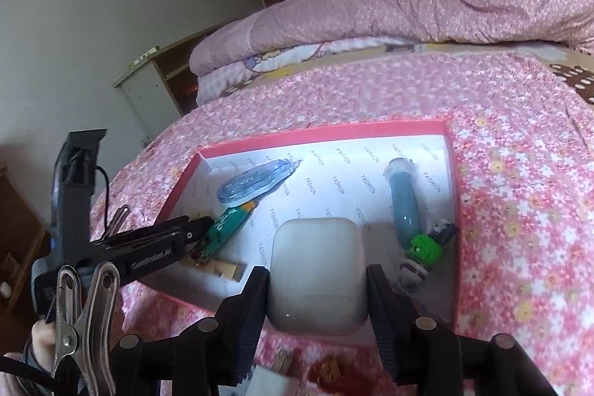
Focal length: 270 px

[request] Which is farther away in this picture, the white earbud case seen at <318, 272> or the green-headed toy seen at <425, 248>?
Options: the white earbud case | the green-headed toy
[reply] the green-headed toy
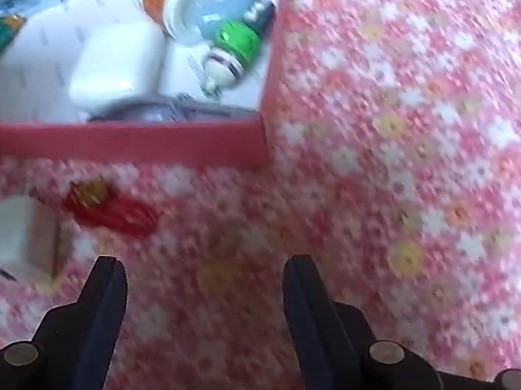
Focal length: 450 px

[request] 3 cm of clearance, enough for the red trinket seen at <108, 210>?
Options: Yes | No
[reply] Yes
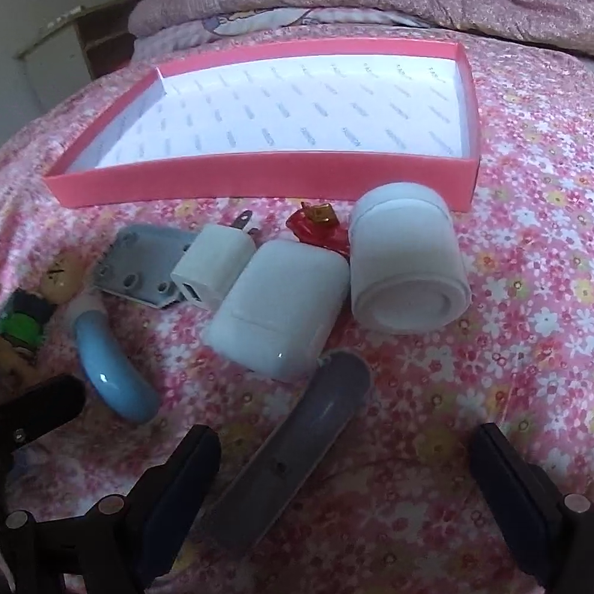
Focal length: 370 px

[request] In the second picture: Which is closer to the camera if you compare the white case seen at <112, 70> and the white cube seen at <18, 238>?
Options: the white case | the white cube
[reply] the white cube
